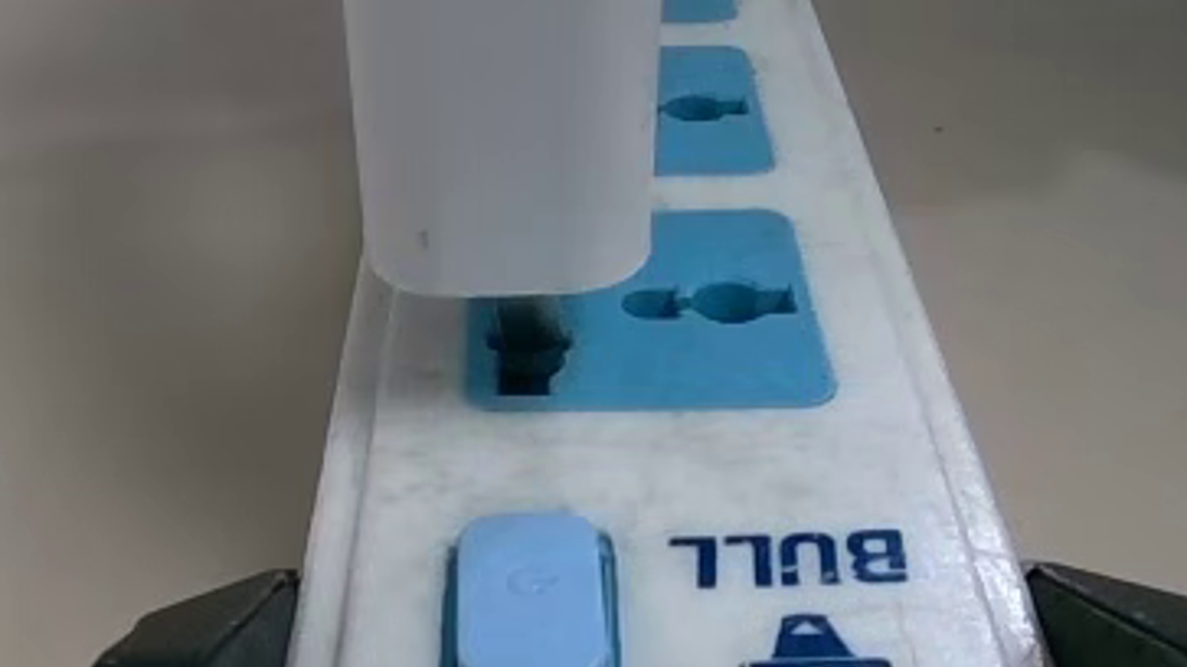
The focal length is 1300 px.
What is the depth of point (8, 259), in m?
0.18
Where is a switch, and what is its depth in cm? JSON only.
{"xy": [528, 622], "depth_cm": 9.1}
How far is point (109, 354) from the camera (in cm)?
16.1
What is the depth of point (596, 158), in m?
0.10
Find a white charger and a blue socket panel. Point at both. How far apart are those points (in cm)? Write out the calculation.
White charger: pixel (495, 14), depth ≈ 8.3 cm
Blue socket panel: pixel (701, 318), depth ≈ 12.1 cm
Difference in the image plane ≈ 2.3 cm
Depth difference = 12.1 - 8.3 = 3.8 cm
Distance = √(difference in the image plane² + depth difference²) = √(2.3² + 3.8²) = 4.4 cm
